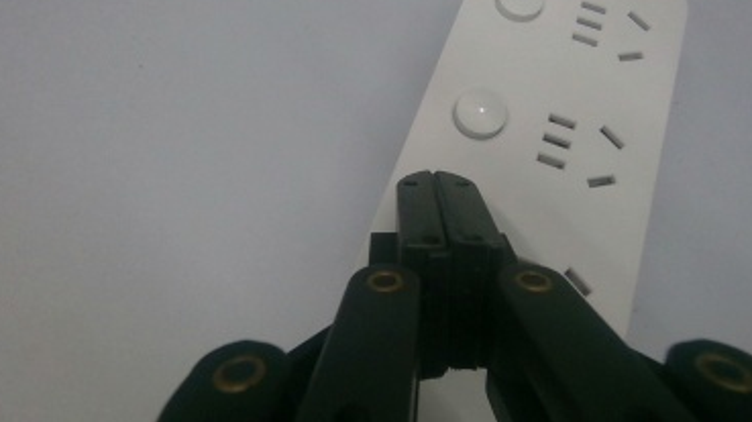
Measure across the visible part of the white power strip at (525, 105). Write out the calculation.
True span: about 6.4 cm
Opposite edges: (437, 69), (656, 158)
Span in pixels = sqrt((656 - 437)^2 + (158 - 69)^2) = 236 px
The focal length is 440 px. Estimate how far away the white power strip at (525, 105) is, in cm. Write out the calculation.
Depth = focal length * true span / span in pixels = 440 * 6.4 / 236 = 11.9 cm
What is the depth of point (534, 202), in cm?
11.2
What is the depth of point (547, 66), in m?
0.126
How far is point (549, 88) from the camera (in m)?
0.123
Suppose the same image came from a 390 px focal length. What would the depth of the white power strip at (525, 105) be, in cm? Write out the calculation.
Depth = focal length * true span / span in pixels = 390 * 6.4 / 236 = 10.6 cm
